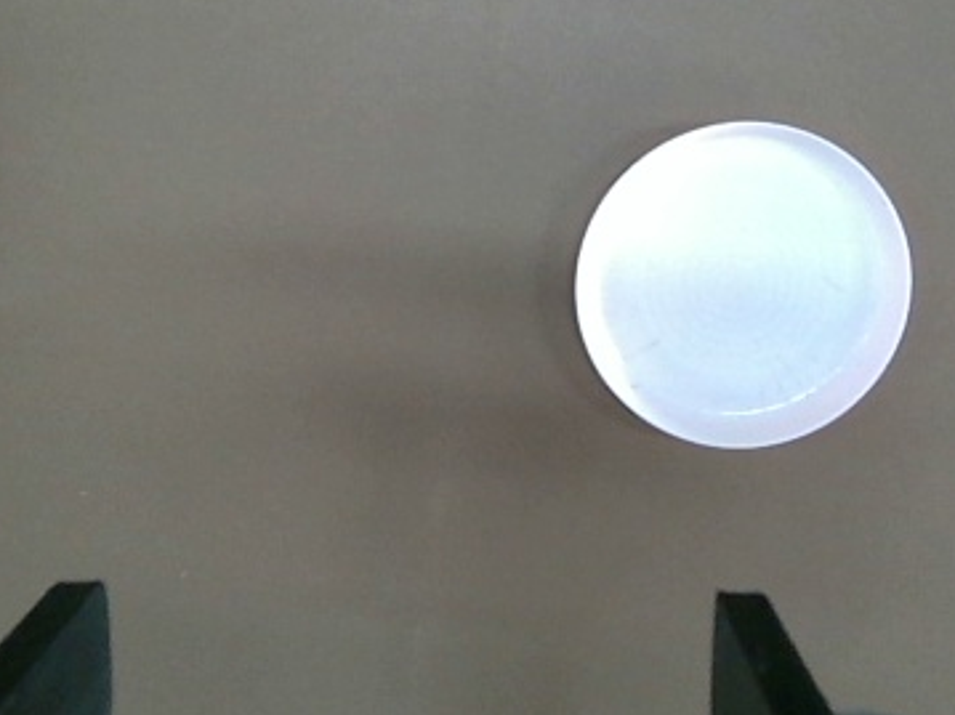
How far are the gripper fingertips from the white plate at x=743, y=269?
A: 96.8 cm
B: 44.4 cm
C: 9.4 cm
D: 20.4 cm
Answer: B: 44.4 cm
